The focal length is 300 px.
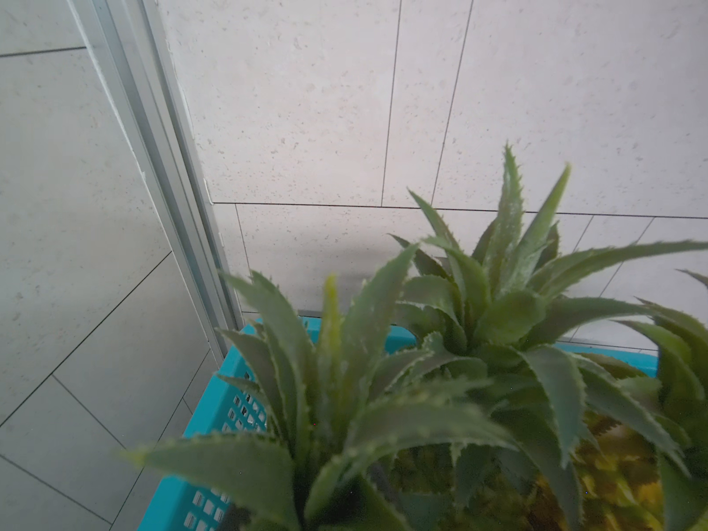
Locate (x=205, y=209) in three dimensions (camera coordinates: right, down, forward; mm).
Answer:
(-127, -44, 240)

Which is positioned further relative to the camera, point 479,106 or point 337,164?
point 337,164

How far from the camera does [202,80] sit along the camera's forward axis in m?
0.195

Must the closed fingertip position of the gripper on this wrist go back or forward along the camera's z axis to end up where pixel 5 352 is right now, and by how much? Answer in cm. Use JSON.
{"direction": "forward", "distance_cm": 3.1}

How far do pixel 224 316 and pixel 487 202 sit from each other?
256mm

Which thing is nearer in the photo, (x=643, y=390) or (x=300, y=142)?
(x=643, y=390)

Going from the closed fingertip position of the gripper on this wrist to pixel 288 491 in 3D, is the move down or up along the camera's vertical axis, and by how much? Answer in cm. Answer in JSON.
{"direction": "up", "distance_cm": 2.0}

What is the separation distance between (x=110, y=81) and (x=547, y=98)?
0.878ft

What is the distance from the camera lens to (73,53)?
151mm

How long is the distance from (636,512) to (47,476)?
31.0cm

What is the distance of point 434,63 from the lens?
193mm

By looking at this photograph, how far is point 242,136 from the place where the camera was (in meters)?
0.217

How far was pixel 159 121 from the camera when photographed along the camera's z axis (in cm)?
18.7

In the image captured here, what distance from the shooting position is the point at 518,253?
111 mm

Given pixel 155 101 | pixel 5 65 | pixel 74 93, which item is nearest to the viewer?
pixel 5 65

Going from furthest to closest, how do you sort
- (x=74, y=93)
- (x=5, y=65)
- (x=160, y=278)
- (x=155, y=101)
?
(x=160, y=278) → (x=155, y=101) → (x=74, y=93) → (x=5, y=65)

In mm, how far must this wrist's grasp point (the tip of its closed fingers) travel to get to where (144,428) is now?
212

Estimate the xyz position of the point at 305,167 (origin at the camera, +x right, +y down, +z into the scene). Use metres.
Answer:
(-0.039, -0.071, 0.231)

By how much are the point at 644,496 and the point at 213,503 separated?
0.233 m

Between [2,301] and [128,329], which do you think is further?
[128,329]

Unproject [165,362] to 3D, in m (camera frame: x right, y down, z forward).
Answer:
(-0.165, 0.080, 0.238)

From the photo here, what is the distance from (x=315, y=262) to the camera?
280 millimetres

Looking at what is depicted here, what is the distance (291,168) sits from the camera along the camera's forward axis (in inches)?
9.11

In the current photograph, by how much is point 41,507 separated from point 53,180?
17.0 centimetres

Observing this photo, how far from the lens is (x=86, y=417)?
0.546 ft

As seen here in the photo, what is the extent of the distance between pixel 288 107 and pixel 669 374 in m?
0.246

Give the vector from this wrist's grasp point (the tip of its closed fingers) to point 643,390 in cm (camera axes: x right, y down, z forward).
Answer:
(14.1, -0.1, 5.6)
